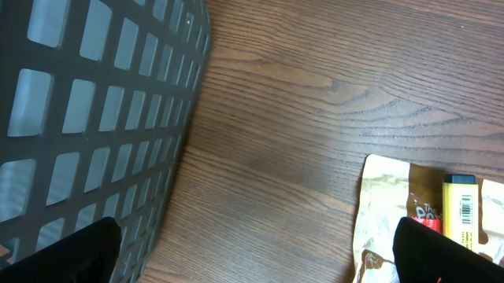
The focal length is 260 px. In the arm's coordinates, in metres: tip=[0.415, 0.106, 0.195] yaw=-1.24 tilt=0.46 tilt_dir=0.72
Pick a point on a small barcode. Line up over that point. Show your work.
Small barcode: pixel (466, 201)
Where the gripper would land: (284, 166)
Offset right in the image ≈ 0.162 m
Offset up in the image ≈ -0.021 m
Image right, in the arm's axes = (cos(yaw), sin(yaw)) = (cos(-1.24), sin(-1.24)) = (0.325, -0.946)
Image up, in the arm's axes = (-sin(yaw), cos(yaw)) = (0.946, 0.325)
Move = offset right * image right + offset up * image up = 0.162 * (0.325, -0.946) + (-0.021) * (0.946, 0.325) = (0.033, -0.160) m
New position = tip + move = (0.415, 0.106) + (0.033, -0.160) = (0.448, -0.054) m
Distance to move = sqrt(0.033^2 + (-0.160)^2) = 0.163 m
Already lined up (within 0.02 m)? 0.163 >= 0.02, so no
